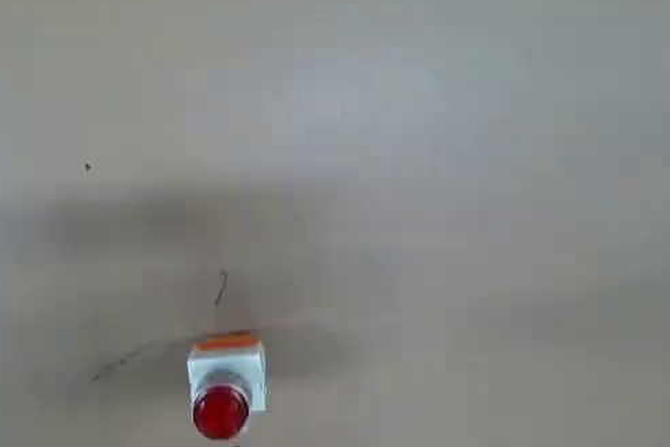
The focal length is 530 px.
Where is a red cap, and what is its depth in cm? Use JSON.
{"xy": [222, 407], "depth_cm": 23.0}
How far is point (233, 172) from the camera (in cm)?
27.9
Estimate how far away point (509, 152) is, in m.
0.274
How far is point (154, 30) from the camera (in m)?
0.262
